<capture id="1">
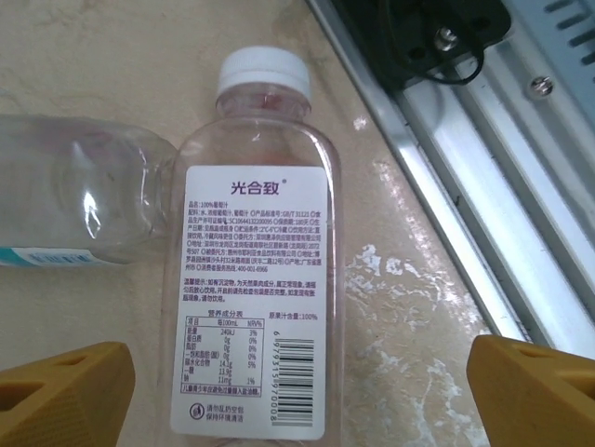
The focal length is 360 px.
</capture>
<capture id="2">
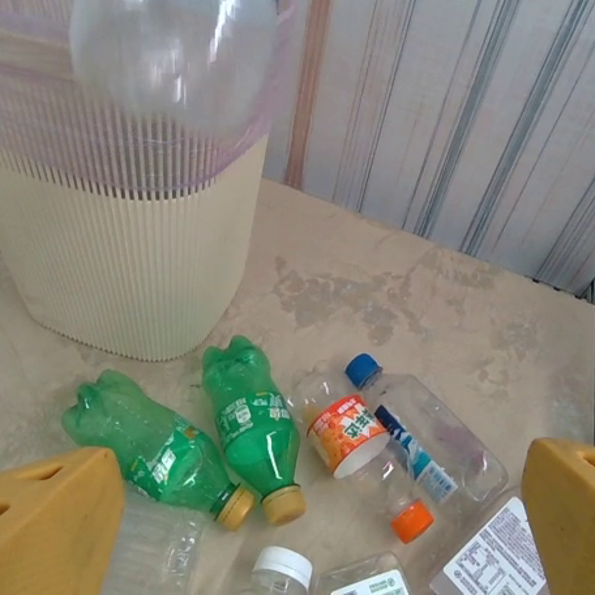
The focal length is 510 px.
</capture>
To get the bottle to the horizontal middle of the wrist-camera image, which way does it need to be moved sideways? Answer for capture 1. right
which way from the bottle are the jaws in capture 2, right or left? right
